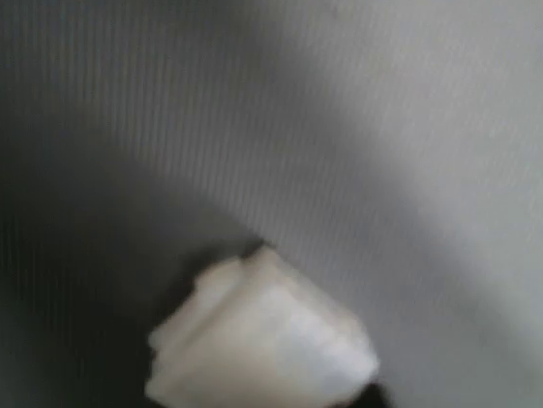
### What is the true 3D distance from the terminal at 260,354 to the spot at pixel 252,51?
0.046 m.

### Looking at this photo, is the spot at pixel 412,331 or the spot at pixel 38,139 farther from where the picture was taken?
The spot at pixel 412,331.

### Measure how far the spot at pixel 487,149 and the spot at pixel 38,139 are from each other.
0.068 m.

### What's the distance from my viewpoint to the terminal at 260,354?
0.092 m.

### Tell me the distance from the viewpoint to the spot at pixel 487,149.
0.094 m.

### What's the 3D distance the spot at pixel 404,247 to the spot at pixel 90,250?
0.051 m.

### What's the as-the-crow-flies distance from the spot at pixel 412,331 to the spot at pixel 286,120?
0.047 m.

